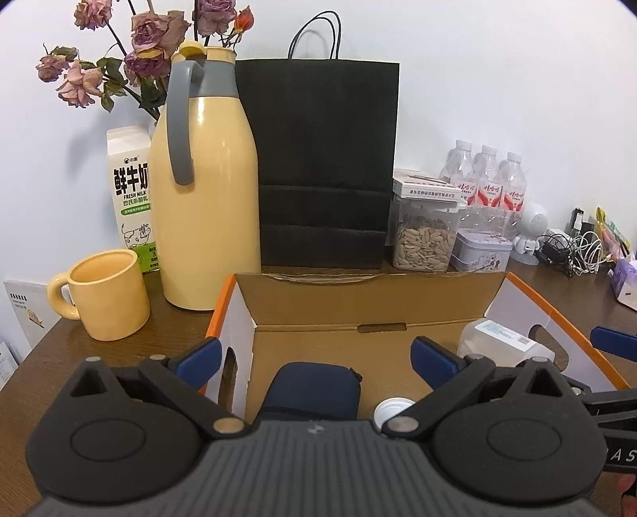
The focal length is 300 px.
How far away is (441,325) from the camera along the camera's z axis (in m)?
0.332

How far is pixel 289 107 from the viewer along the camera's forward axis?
0.386 metres

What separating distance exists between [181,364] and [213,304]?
251 millimetres

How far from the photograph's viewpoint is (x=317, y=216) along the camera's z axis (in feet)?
1.459

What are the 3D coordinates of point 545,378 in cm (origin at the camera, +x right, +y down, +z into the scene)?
(7.6, 3.7, 7.1)

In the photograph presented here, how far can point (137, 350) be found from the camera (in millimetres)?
267

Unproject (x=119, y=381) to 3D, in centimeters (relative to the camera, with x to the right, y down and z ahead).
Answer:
(-6.5, 3.8, 7.6)

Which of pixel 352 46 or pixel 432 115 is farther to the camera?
pixel 432 115

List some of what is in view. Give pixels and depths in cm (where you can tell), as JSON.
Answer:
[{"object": "desk", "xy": [79, 358]}, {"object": "black paper bag", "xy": [322, 159], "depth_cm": 41.4}, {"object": "white cap", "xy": [392, 409]}, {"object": "dark blue zip pouch", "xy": [314, 387], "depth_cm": 20.8}, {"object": "open cardboard box", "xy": [310, 302], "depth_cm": 30.6}, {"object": "milk carton", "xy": [131, 195], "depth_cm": 36.4}]

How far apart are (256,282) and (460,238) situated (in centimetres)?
36.6

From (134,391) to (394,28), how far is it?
0.613m

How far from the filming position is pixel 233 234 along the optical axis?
1.067 ft

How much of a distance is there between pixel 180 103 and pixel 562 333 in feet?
1.383

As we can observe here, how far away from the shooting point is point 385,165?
407 mm

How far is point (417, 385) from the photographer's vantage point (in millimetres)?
249

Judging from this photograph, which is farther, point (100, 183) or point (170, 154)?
point (100, 183)

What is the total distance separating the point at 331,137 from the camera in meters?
0.401

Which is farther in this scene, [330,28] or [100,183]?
[100,183]
